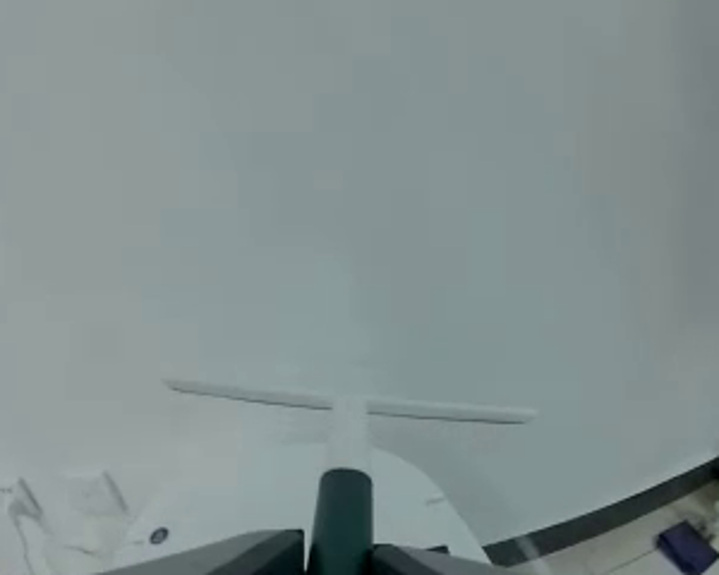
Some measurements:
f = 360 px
Now determine: point [58, 168] or point [137, 494], which is farther from the camera? Use a full sentence. -> Between point [58, 168] and point [137, 494], the more distant from the lens is point [137, 494].
What is the distance between the camera and point [264, 372] (metres)? Tell me briefly. -> Point [264, 372] appears at a camera distance of 0.467 m.
What's the camera depth reading for point [420, 137] (metres)? Use a full sentence. -> In this image, the depth of point [420, 137] is roughly 0.429 m.
i need the depth for point [578, 99]
(Unit: metres) Tell me briefly. -> The scene depth at point [578, 99] is 0.443 m.
Let me know the depth of point [300, 259]. (Unit: metres) Tell me briefly. -> Measured from the camera, point [300, 259] is 0.442 m away.
Give me the depth of point [633, 132]. (Unit: metres) Tell me briefly. -> Point [633, 132] is at a depth of 0.464 m.
